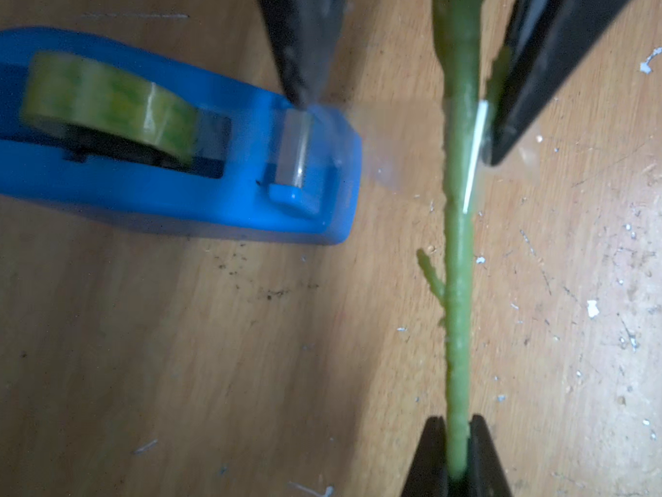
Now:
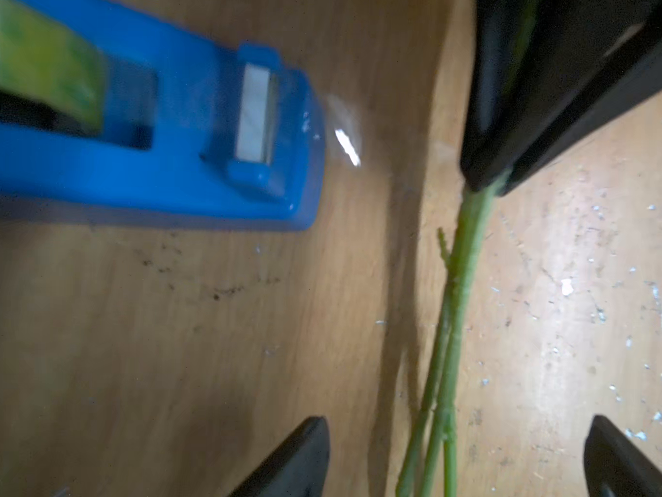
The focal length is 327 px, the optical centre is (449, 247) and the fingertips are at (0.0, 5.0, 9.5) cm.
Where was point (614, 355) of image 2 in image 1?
[648, 387]
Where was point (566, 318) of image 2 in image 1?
[591, 341]
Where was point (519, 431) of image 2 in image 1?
[536, 454]
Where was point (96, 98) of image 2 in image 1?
[188, 141]
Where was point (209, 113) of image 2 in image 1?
[264, 149]
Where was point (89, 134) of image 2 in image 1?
[183, 168]
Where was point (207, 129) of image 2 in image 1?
[262, 161]
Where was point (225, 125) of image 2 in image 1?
[274, 157]
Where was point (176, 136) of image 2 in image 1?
[240, 168]
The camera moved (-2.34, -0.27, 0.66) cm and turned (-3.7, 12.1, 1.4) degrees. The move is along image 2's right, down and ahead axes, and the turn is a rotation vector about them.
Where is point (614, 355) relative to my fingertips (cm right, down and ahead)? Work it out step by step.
Same point in image 1: (648, 387)
Lens distortion: small
With the camera's turn undone = (648, 387) rotated by (3.7, -12.1, -1.4) degrees = (562, 347)
Disparity in x = 562 - 614 = -52 px
Pixels from centre = 562 - 449 = 113 px
Depth = (focal length × move right - pixels from centre × move ahead) / disparity = (327 × (-2.34) - 113 × 0.66) / (-52) = (-765.18 - 74.58) / (-52) = -839.76 / (-52) = 16.1 cm
Right of the camera ≈ 8.1 cm
Down from the camera ≈ 5.0 cm
From the fingertips = (right, down, depth) - fingertips = (8.1, 5.0, 16.1) - (0.0, 5.0, 9.5) = (8.1, 0.0, 6.6) cm
Between the fingers? no
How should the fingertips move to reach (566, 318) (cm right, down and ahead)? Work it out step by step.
Same point in image 1: (591, 341)
Lens distortion: small
With the camera's turn undone = (591, 341) rotated by (3.7, -12.1, -1.4) degrees = (515, 311)
Disparity in x = 515 - 566 = -51 px
Pixels from centre = 515 - 449 = 66 px
Depth = (focal length × move right - pixels from centre × move ahead) / disparity = (327 × (-2.34) - 66 × 0.66) / (-51) = (-765.18 - 43.56) / (-51) = -808.74 / (-51) = 15.9 cm
Right of the camera ≈ 5.7 cm
Down from the camera ≈ 3.2 cm
From the fingertips = (right, down, depth) - fingertips = (5.7, 3.2, 15.9) - (0.0, 5.0, 9.5) = (5.7, -1.8, 6.4) cm
Between the fingers? no
